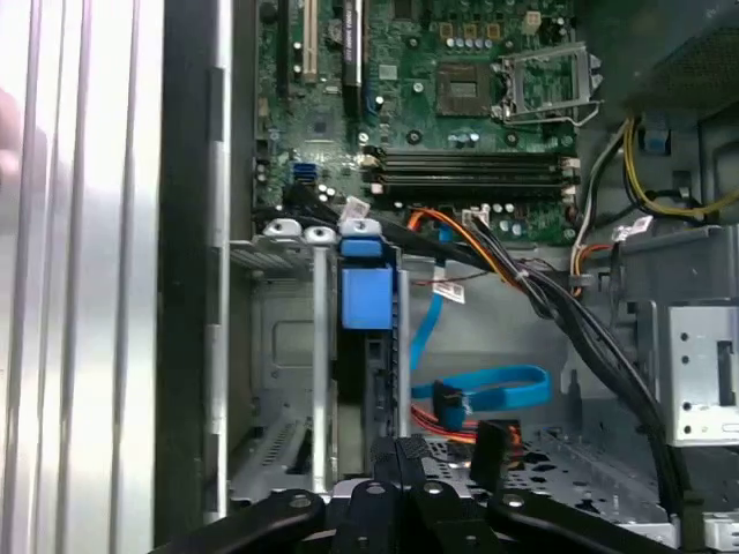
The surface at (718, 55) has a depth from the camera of 24.9 cm.
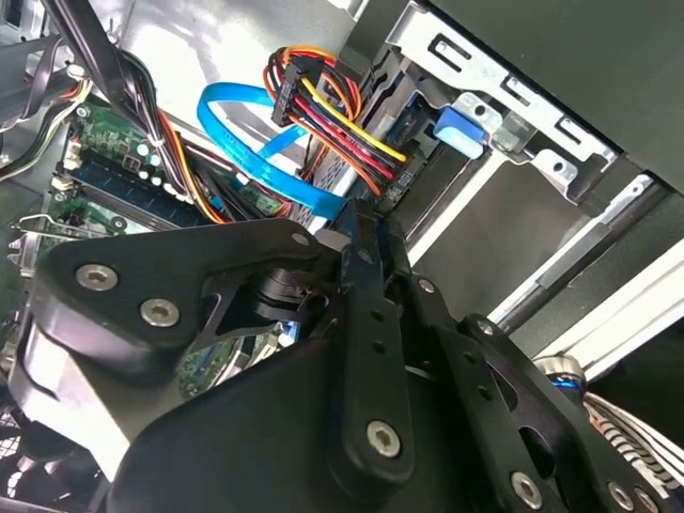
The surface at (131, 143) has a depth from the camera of 28.7 cm.
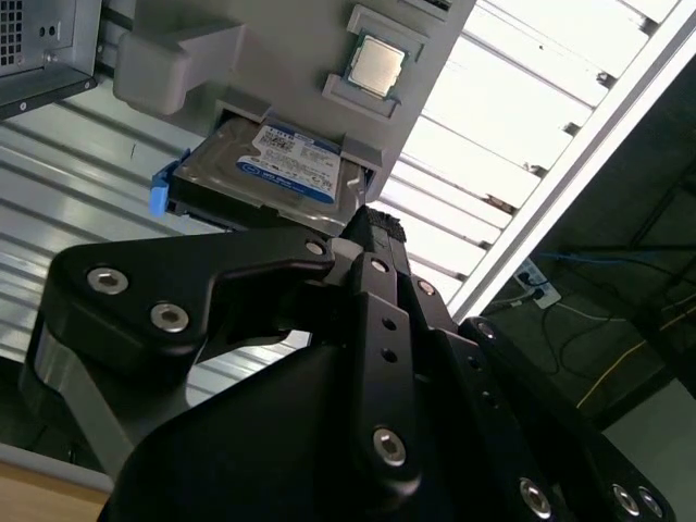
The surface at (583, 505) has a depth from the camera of 7.9 cm.
